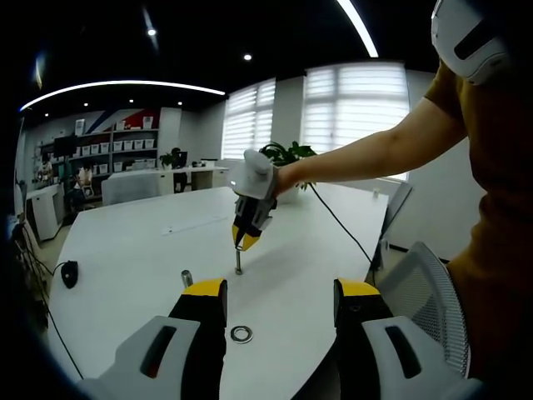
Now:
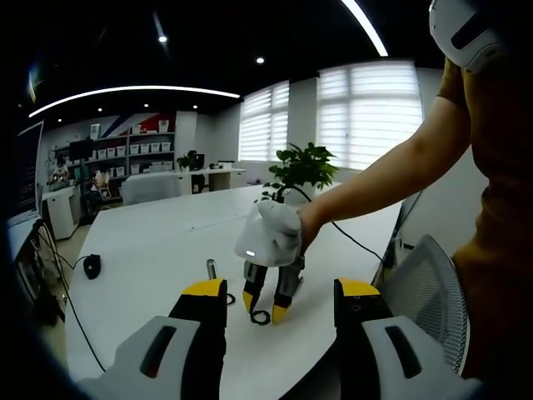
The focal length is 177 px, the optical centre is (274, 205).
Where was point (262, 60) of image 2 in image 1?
[250, 57]
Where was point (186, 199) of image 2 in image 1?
[167, 199]
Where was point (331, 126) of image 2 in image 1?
[316, 125]
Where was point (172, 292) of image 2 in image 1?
[151, 303]
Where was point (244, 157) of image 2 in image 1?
[227, 156]
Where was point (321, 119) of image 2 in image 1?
[306, 118]
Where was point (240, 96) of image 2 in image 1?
[225, 93]
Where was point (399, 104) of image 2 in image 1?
[386, 105]
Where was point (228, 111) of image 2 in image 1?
[213, 108]
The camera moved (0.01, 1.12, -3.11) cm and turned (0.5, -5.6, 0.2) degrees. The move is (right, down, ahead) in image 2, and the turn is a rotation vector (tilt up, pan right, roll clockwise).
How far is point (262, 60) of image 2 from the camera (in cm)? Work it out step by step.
Match in image 1: (250, 57)
Lens distortion: too large to triangulate
Estimated depth ≈ 244.8 cm
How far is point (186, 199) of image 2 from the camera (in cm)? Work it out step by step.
Match in image 1: (167, 199)
Lens distortion: too large to triangulate
Estimated depth ≈ 106.0 cm
